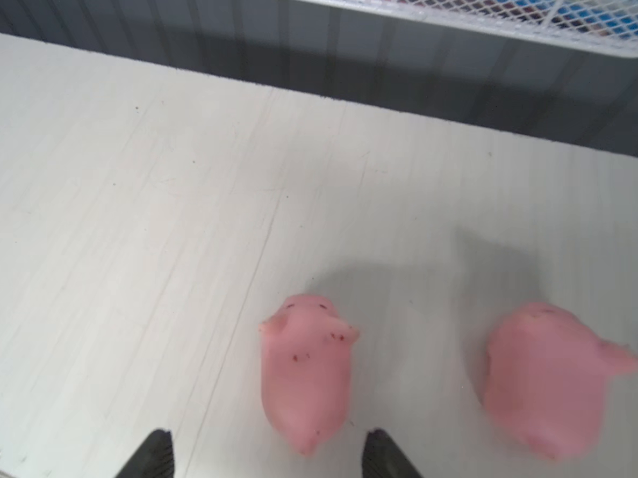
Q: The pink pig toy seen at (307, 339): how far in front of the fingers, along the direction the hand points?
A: 1.2 in ahead.
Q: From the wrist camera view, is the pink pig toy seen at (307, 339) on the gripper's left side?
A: no
